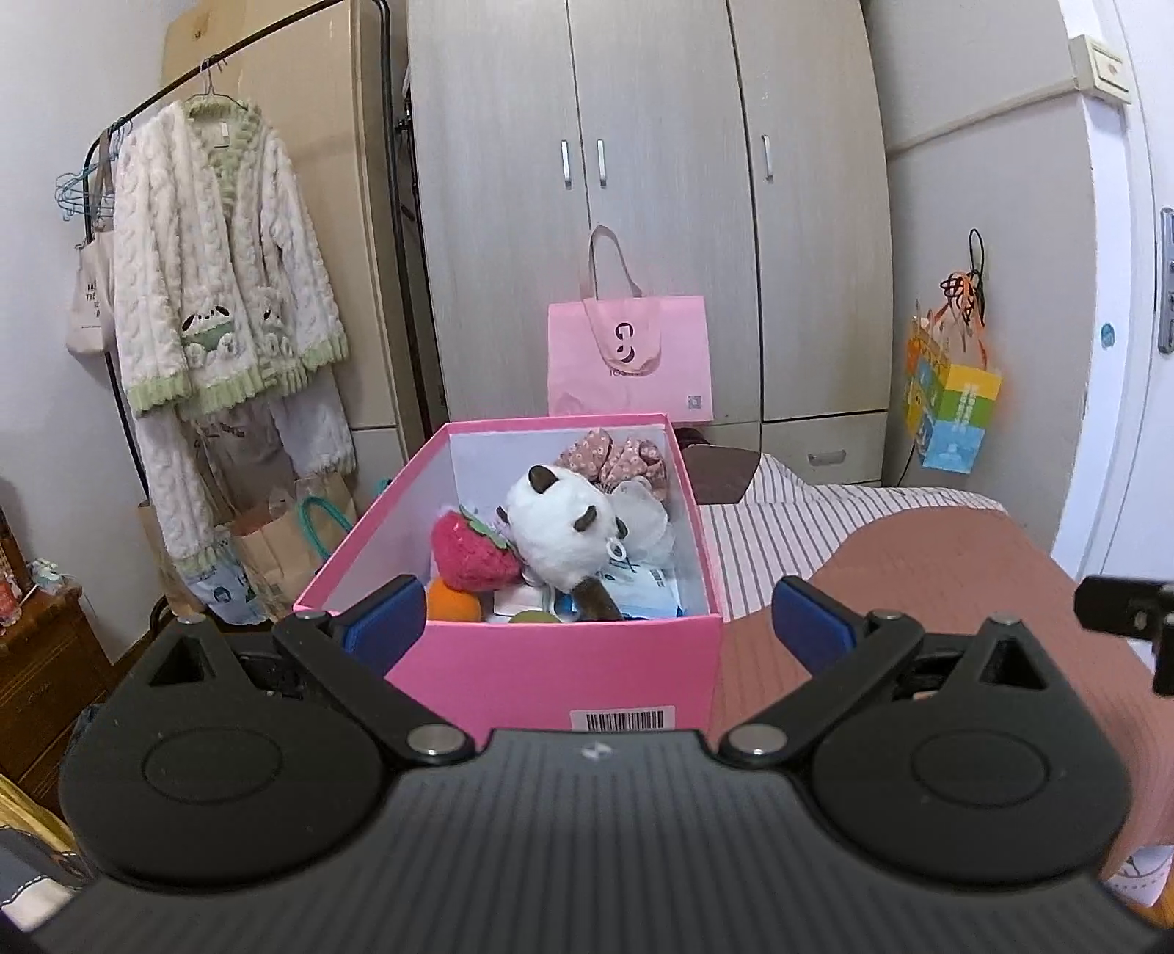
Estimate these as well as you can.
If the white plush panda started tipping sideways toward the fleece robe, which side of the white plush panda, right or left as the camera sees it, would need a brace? left
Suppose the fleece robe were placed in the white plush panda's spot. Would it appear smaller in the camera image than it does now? no
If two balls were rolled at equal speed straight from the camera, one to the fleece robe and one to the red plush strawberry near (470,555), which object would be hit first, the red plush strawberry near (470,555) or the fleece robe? the red plush strawberry
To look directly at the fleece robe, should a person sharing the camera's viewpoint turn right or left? left
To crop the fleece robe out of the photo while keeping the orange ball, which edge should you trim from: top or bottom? top
